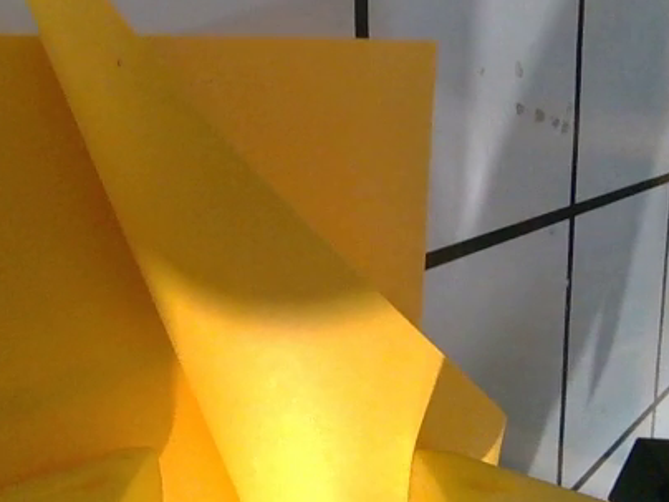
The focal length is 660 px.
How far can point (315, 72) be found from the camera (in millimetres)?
106

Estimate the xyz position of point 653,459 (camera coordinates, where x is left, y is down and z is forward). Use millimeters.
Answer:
(-79, 52, 171)

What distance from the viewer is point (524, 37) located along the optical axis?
0.169m

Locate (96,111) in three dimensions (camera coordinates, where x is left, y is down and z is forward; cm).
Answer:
(2.7, -1.6, 7.3)

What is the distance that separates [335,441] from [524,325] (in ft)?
0.358

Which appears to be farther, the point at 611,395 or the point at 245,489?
the point at 611,395

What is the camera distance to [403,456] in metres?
0.098

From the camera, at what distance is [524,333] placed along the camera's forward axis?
190mm

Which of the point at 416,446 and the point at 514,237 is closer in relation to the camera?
the point at 416,446

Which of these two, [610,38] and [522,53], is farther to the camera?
[610,38]

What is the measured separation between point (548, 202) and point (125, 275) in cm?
13.8

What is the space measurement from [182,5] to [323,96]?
28 mm

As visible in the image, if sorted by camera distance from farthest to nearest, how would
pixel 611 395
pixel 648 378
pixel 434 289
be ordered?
1. pixel 648 378
2. pixel 611 395
3. pixel 434 289

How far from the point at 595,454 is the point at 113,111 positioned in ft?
0.760

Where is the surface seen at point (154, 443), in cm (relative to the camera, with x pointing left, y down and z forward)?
(2.7, 2.9, 9.6)

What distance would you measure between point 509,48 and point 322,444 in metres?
0.113

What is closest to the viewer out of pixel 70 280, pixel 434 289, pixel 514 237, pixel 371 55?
pixel 70 280

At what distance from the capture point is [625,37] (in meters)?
0.220

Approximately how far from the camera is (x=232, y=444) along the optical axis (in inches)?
3.70

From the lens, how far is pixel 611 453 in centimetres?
26.4

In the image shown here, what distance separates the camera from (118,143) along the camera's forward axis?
7.5cm

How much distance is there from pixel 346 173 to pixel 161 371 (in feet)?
0.154

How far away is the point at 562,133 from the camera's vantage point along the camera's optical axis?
0.630 feet
